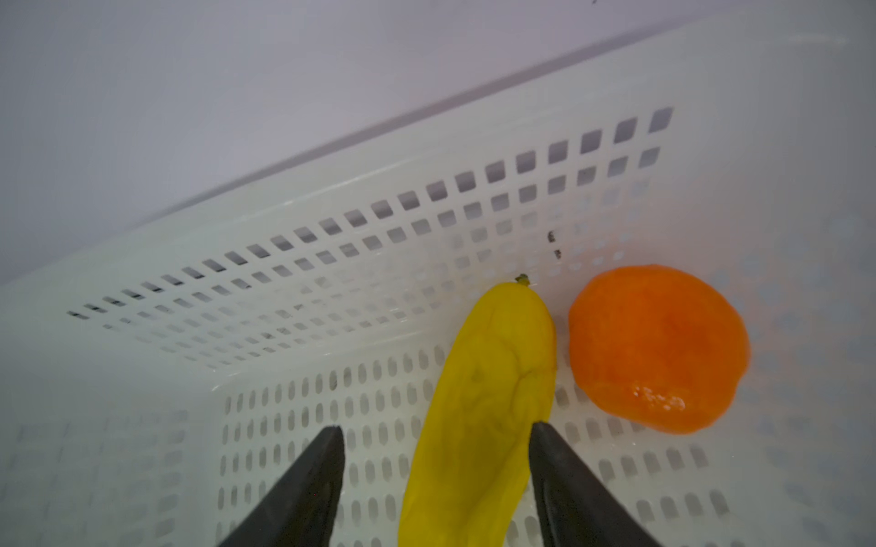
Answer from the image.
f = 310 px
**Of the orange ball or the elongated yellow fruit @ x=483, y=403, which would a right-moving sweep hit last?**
the orange ball

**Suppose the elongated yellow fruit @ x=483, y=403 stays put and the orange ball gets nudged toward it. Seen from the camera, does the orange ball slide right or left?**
left

